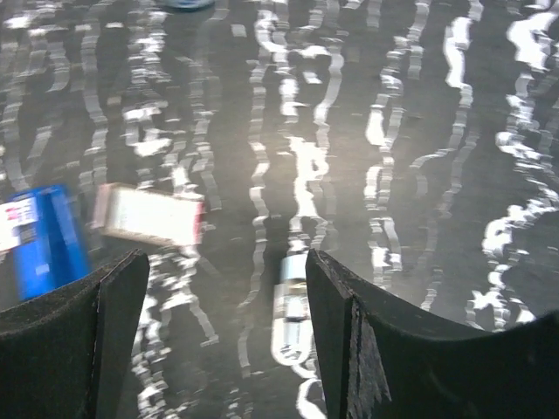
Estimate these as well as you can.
In this picture, how far from the camera is the point at (131,234)?
A. 0.547 metres
B. 0.298 metres
-> B. 0.298 metres
Estimate depth: the point at (99,187).
A. 0.301 metres
B. 0.602 metres
C. 1.204 metres
-> A. 0.301 metres
What depth does the camera see the point at (14,51) at?
A. 0.092 metres
B. 0.136 metres
C. 0.200 metres
D. 0.295 metres
-> D. 0.295 metres
How far is the point at (218,264) from where the picture was taken?
A. 0.196 metres
B. 0.126 metres
C. 0.081 metres
D. 0.306 metres
-> D. 0.306 metres
How far is the point at (301,158) from me, looking through this camera?
A. 0.488 metres
B. 0.787 metres
C. 0.188 metres
D. 0.303 metres
-> D. 0.303 metres
how far away is the point at (186,333) from the camera in this shot
A. 0.308 metres
B. 0.927 metres
C. 0.178 metres
D. 0.534 metres
-> A. 0.308 metres
